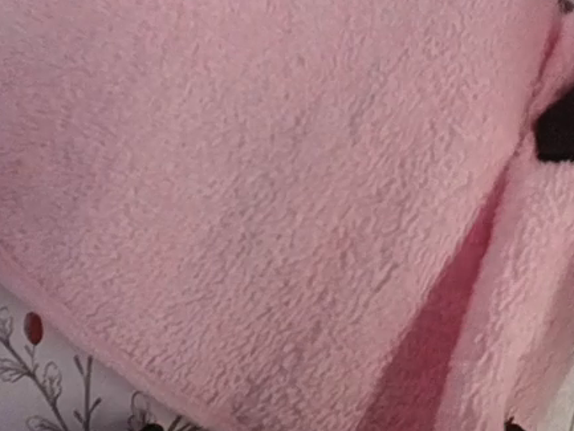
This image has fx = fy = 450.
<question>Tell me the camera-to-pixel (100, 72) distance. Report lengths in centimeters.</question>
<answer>11.4 cm.</answer>
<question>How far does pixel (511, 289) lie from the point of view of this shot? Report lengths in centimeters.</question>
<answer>9.3 cm.</answer>
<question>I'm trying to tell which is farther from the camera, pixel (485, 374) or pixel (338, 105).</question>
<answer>Pixel (338, 105).</answer>
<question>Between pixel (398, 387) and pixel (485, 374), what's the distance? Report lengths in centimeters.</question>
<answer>2.2 cm.</answer>
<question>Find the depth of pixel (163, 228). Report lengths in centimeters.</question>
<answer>10.6 cm.</answer>
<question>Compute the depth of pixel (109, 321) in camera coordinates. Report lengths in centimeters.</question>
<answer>10.2 cm.</answer>
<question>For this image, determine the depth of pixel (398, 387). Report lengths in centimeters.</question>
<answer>9.9 cm.</answer>
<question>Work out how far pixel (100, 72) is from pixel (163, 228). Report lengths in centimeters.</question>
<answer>4.8 cm.</answer>
